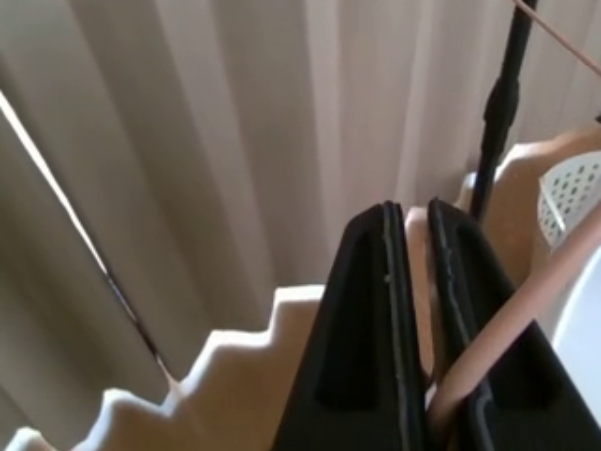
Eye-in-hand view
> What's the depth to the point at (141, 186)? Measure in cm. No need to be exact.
91 cm
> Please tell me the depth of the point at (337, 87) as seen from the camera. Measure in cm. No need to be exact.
98 cm
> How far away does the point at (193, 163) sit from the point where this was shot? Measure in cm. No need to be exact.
93 cm
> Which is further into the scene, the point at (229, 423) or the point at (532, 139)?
The point at (532, 139)
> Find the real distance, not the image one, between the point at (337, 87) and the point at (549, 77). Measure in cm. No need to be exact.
62 cm
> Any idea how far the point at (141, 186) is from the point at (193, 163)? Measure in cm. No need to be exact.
8 cm
